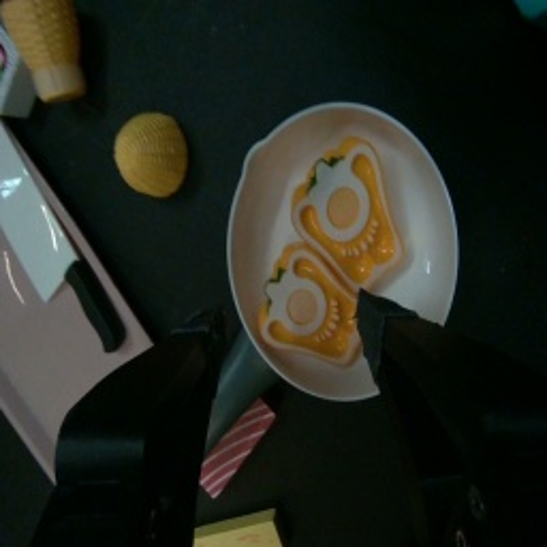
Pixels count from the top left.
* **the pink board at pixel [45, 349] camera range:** 29.5 cm.
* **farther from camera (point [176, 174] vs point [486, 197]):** Point [176, 174].
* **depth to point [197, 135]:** 22.5 cm.
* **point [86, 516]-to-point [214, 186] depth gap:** 16.1 cm.
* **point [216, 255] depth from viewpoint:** 23.5 cm.
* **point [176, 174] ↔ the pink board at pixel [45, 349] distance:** 18.8 cm.
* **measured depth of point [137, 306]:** 26.1 cm.
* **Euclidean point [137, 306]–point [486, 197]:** 24.1 cm.
